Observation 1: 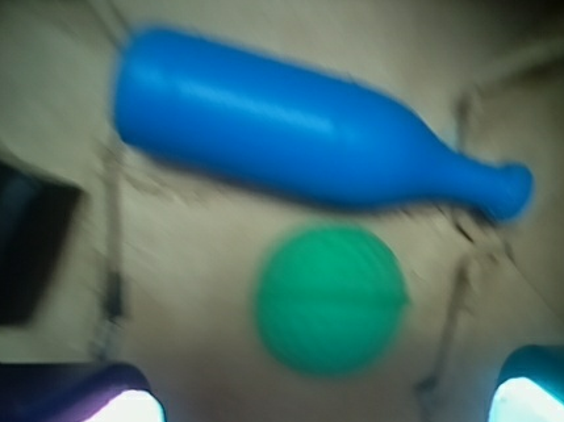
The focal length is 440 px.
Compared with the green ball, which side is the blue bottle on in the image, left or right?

left

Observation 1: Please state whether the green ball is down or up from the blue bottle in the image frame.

down

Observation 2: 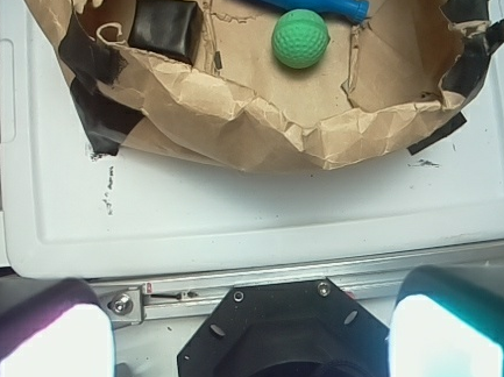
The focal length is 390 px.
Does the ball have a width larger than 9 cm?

No

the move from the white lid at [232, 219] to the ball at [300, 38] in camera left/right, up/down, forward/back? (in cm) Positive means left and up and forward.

-4.7, 12.6, -2.5

